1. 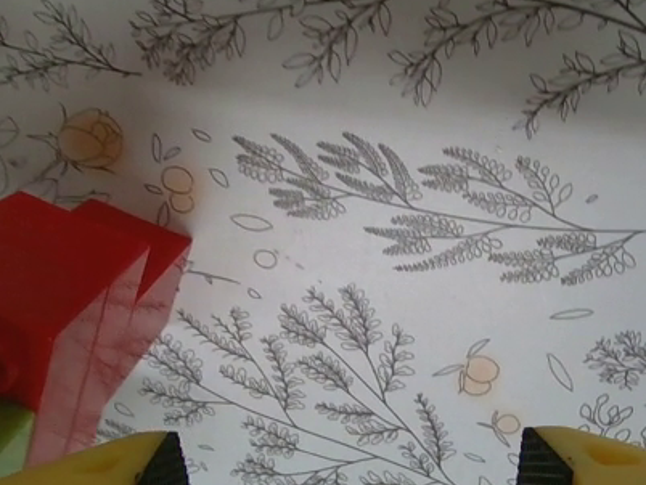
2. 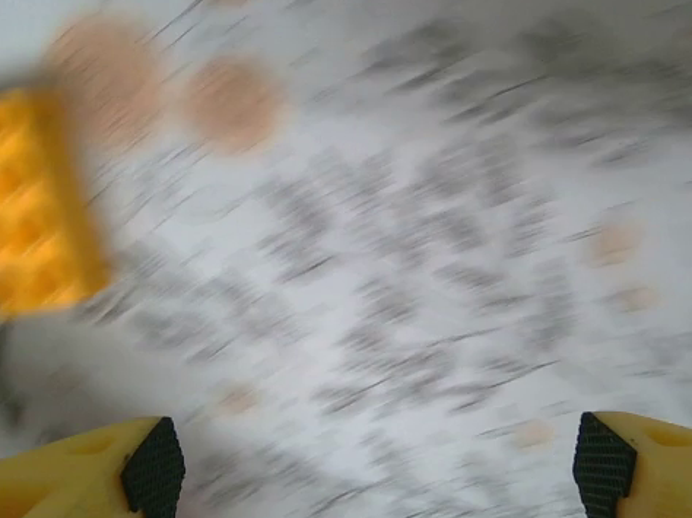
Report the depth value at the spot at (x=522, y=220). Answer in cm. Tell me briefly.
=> 16.6 centimetres or so.
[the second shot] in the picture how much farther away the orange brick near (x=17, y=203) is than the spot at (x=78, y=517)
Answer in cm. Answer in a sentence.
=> It's 10.2 centimetres deeper.
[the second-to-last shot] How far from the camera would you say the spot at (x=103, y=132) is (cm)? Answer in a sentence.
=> I'd say 17.0 centimetres.
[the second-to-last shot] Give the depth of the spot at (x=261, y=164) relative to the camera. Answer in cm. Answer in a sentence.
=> That's 16.7 centimetres.
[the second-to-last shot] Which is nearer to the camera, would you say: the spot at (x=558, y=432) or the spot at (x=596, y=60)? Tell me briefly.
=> Closer: the spot at (x=558, y=432)
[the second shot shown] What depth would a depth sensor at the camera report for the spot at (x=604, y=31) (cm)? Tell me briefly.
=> Roughly 14.8 centimetres.
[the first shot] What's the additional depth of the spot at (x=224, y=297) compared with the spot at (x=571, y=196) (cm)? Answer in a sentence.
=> It's 2.8 centimetres farther away.
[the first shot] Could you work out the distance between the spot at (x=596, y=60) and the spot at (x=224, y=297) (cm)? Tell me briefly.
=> Somewhere around 11.7 centimetres.
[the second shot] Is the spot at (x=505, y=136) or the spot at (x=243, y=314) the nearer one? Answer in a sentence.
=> The nearer one is the spot at (x=505, y=136).
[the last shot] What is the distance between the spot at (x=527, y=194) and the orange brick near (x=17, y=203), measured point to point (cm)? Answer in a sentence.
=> It comes to 14.9 centimetres.
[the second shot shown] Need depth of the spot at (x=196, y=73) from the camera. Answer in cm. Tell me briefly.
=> 17.0 centimetres or so.
